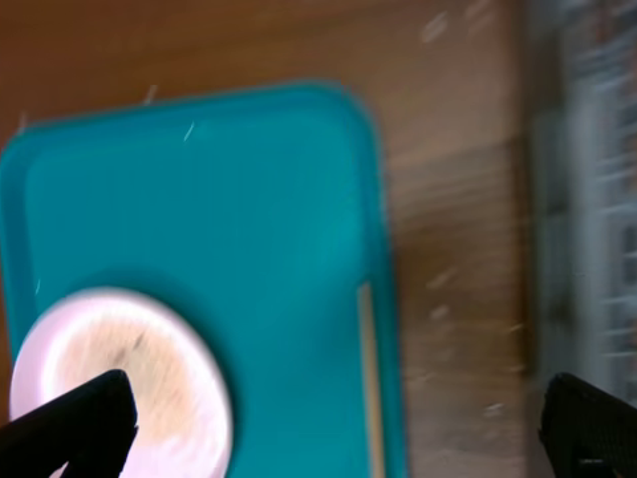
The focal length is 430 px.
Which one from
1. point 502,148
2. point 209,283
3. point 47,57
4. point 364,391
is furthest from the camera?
point 47,57

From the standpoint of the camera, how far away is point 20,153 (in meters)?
0.34

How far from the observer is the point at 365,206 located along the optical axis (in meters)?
0.28

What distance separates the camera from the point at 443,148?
0.27 m

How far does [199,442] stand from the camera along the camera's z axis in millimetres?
320

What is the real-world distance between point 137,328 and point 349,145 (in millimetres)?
207

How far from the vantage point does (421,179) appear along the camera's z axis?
0.898ft

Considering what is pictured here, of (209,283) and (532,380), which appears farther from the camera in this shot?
(209,283)

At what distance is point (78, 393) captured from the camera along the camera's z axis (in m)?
0.08

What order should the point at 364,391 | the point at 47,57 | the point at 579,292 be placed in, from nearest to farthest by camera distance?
1. the point at 579,292
2. the point at 364,391
3. the point at 47,57

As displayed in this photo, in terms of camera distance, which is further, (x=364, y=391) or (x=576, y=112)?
(x=364, y=391)

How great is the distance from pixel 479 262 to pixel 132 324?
253 mm

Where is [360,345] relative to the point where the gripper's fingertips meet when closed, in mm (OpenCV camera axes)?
(24, 37, 193)

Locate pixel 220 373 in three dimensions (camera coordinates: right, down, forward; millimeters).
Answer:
(-70, 97, 315)

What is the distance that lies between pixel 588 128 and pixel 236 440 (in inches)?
12.10

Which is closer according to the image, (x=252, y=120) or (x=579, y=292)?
(x=579, y=292)

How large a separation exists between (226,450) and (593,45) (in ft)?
1.15

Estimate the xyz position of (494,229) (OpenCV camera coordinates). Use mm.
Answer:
(110, -6, 263)

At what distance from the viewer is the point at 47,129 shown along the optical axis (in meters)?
0.33

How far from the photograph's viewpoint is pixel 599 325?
8.94 inches

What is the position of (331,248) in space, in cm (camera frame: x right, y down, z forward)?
(0.9, 0.7, 28.8)

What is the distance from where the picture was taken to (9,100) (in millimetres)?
352

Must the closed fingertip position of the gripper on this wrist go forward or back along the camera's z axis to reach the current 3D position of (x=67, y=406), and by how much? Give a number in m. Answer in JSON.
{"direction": "back", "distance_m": 0.019}

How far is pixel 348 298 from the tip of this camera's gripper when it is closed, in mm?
194

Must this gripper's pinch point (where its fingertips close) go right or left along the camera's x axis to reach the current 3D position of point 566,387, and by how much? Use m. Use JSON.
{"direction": "right", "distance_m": 0.046}

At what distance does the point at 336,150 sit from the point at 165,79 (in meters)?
0.14
